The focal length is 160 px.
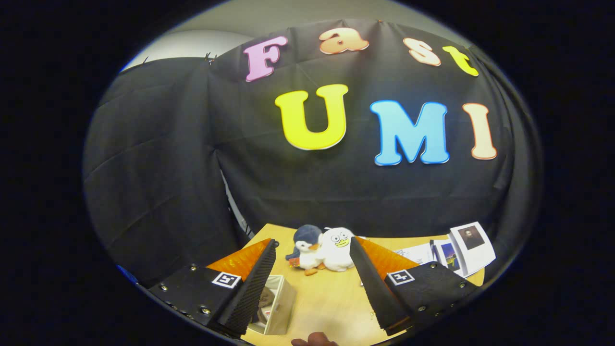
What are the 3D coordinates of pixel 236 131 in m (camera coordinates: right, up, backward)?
(-0.433, 0.310, -0.792)

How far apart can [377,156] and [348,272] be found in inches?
21.34

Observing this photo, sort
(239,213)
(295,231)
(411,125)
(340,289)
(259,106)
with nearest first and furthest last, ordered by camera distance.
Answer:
(340,289) → (411,125) → (259,106) → (295,231) → (239,213)

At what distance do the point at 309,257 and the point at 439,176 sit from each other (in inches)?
25.60

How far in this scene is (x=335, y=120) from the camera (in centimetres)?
61.6

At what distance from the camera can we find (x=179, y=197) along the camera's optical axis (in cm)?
69.5

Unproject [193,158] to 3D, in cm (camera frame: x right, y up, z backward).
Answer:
(-73.7, 14.9, -76.8)

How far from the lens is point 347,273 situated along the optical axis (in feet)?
1.603

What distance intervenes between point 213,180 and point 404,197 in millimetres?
1121

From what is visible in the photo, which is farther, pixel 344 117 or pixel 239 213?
pixel 239 213

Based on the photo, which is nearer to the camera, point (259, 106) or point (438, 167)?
point (438, 167)

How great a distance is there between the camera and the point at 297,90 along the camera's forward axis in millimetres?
615

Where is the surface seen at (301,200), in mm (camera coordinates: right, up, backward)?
(-59, -126, -807)

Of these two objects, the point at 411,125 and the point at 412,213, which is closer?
the point at 411,125

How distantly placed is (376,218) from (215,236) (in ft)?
3.474

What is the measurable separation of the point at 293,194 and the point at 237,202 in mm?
488

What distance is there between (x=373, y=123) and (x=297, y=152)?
36.7 cm

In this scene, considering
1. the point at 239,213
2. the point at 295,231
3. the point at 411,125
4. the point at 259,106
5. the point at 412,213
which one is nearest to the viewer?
the point at 411,125

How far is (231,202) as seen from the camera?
1067mm

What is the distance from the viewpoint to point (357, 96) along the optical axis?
551 millimetres

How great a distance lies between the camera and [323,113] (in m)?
0.623

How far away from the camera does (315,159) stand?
2.312 feet

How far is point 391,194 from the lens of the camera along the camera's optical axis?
63.3 cm
